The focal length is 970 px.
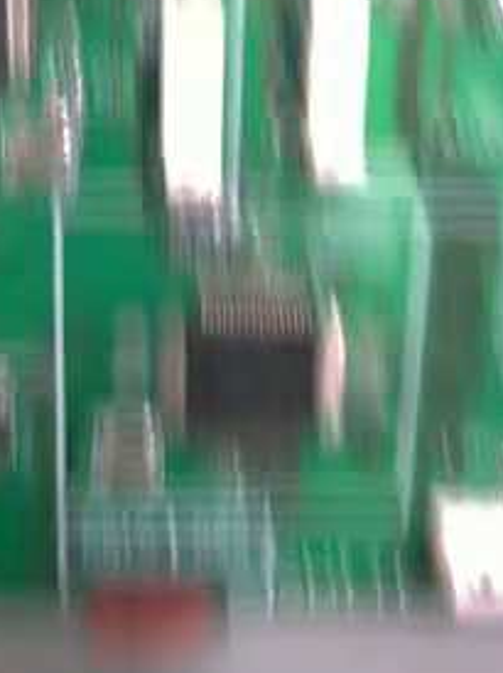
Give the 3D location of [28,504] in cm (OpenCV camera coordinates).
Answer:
(-1.7, 1.3, 7.4)

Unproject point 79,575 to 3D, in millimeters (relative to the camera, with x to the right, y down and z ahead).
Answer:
(-14, 19, 76)

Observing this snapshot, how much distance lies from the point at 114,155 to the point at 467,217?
2.6cm

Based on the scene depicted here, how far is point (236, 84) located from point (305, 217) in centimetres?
1.1

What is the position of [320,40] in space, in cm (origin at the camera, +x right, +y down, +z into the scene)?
(0.5, -2.0, 6.5)

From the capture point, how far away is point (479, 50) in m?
0.067

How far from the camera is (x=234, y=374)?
0.072 metres

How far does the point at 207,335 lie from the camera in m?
0.071

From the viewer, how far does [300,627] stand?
0.079 metres

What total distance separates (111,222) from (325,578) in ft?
0.108

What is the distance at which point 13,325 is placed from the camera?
7.0cm

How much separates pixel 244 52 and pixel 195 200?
1.1 centimetres

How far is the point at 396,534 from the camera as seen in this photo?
0.077 m

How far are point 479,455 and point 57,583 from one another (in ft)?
0.113

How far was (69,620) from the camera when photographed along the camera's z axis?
0.077 metres

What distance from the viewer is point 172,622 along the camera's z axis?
7.8cm

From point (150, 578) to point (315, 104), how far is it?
0.039 meters

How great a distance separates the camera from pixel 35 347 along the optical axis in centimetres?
7.1
